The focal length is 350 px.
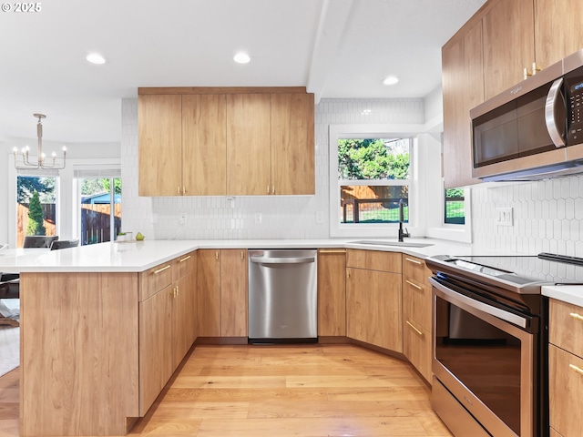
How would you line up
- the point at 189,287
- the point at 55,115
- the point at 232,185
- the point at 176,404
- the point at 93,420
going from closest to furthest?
the point at 93,420
the point at 176,404
the point at 189,287
the point at 232,185
the point at 55,115

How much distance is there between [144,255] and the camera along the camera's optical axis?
2236mm

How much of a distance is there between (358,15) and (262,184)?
1.69 meters

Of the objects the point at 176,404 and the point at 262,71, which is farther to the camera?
the point at 262,71

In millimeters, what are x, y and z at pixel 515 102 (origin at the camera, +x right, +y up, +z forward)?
(1041, 540, 1640)

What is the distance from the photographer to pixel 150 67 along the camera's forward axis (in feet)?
9.70

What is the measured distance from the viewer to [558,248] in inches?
75.8

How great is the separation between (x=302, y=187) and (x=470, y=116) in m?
1.68

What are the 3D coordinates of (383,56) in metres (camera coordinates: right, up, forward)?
(0.72, 1.28, 2.78)

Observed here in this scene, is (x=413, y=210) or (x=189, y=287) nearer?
(x=189, y=287)

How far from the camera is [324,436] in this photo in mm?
1823

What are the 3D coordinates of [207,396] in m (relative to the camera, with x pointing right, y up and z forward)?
(-0.54, -1.13, 2.24)

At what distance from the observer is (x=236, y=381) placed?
2.46 metres

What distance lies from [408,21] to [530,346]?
2.01 metres

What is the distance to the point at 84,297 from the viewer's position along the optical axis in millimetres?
1812

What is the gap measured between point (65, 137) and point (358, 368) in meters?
5.62

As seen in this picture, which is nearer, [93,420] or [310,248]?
[93,420]

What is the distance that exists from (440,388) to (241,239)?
230 cm

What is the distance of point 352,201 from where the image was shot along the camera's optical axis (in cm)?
386

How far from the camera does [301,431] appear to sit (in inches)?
73.7

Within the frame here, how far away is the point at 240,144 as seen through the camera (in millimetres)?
3418

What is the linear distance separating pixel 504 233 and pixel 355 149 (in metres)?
1.84

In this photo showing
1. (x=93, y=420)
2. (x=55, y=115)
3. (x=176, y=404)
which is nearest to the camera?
(x=93, y=420)
